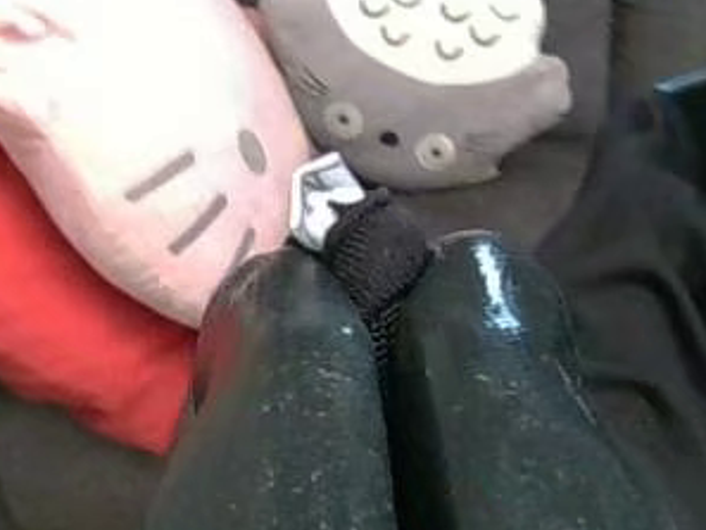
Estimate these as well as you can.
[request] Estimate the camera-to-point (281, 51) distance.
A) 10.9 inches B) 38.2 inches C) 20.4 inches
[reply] B)
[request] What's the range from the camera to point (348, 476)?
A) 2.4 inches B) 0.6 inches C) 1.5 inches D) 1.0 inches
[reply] A)
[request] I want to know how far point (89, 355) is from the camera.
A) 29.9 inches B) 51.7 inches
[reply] A)
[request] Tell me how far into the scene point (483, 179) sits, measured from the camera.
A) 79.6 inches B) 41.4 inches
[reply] B)
